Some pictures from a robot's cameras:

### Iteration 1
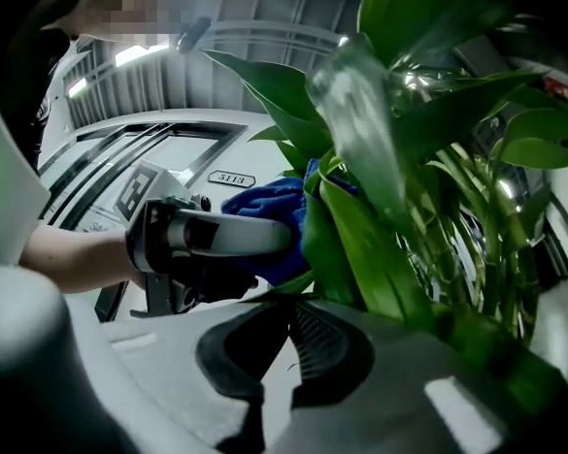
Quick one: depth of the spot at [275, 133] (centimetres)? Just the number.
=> 24.8
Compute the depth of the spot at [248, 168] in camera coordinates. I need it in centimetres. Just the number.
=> 83.8
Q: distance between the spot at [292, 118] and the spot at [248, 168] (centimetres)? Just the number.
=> 73.2

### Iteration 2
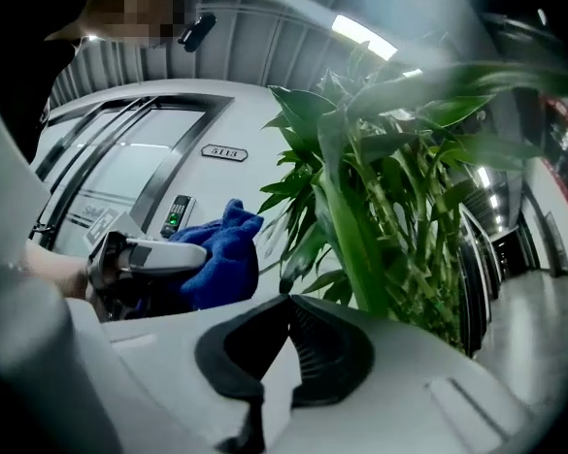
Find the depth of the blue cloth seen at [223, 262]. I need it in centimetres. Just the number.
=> 11.7
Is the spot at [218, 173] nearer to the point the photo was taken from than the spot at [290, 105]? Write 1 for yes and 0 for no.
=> 0
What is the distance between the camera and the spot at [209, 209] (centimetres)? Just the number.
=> 58.6

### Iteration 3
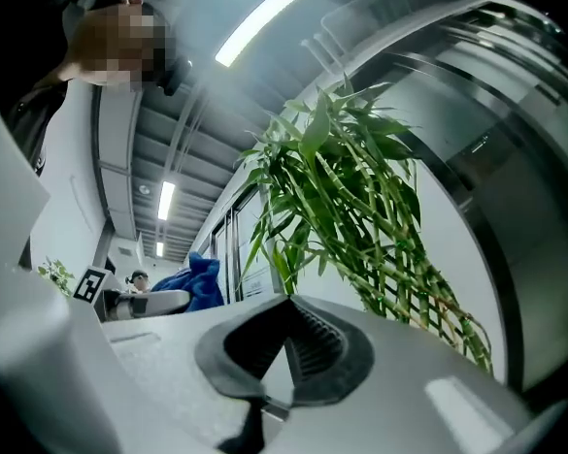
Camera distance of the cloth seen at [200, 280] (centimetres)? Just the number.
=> 18.4
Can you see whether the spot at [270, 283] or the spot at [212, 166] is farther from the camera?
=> spot at [212, 166]
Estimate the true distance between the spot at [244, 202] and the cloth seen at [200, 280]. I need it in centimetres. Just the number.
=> 190.6
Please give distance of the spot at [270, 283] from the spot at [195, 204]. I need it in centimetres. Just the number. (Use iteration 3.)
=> 277.1
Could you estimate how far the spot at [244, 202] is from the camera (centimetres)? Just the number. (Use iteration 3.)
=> 199.3
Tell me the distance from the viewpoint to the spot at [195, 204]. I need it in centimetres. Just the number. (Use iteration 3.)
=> 302.2
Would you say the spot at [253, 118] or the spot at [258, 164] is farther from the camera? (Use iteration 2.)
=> spot at [253, 118]
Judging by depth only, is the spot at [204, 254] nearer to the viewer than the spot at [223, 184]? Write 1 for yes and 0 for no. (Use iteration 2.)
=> 1
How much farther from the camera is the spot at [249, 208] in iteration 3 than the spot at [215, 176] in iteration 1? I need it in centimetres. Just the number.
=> 112.9
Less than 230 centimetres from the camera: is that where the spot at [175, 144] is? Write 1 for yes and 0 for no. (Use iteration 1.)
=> 1
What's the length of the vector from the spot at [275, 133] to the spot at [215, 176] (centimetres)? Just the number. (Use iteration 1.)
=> 62.5
